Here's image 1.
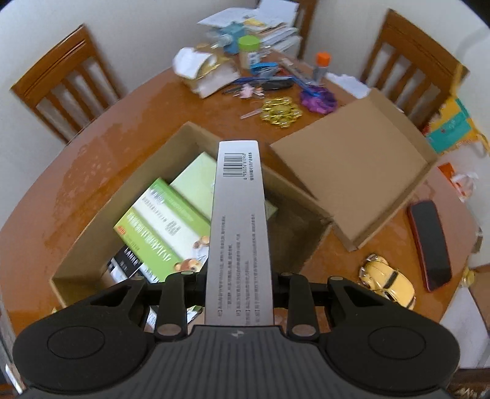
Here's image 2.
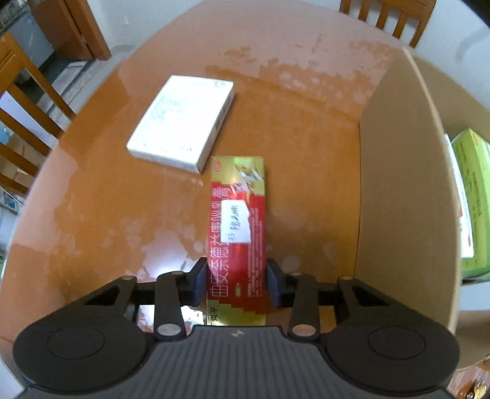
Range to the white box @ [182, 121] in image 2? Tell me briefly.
Depth: 18.8 centimeters.
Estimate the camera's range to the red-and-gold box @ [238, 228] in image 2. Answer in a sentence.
That's 13.6 centimeters.
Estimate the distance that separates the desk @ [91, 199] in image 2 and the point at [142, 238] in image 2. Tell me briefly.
Around 7.2 centimeters, point to point.
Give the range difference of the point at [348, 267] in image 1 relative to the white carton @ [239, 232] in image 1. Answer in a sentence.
The gap is 17.7 centimeters.
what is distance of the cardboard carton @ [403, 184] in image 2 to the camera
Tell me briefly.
Depth: 11.9 centimeters.
